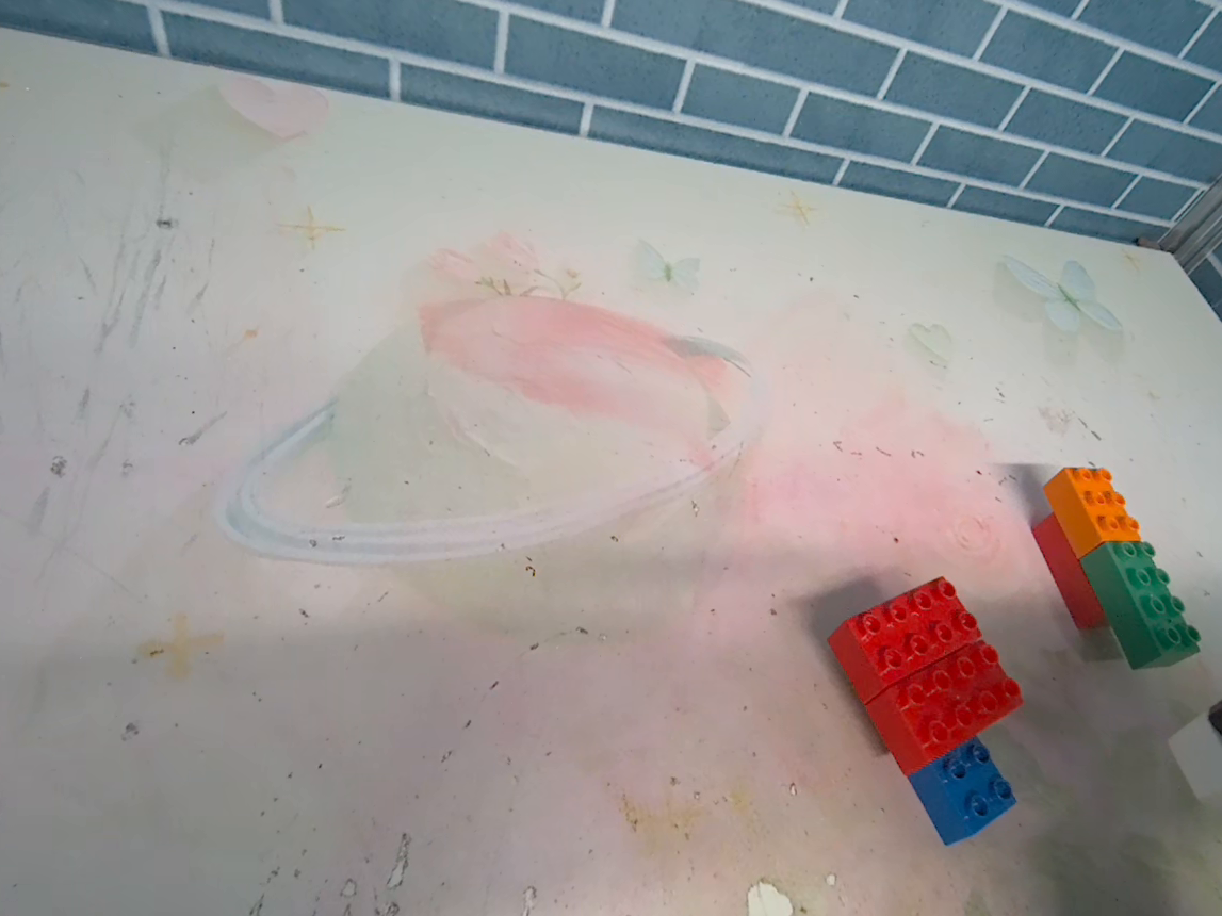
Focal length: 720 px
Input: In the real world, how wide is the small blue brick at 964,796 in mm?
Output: ~35 millimetres.
